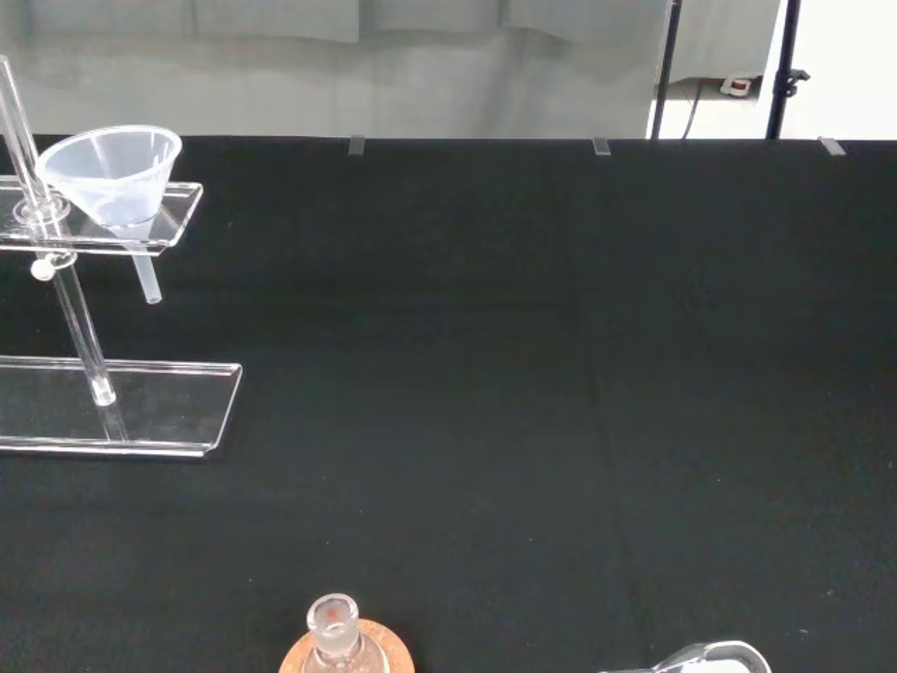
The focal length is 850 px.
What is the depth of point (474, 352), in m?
0.754
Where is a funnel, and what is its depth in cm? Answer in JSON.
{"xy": [112, 168], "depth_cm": 56.6}
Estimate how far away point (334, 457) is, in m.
0.655
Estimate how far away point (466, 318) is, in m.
0.790
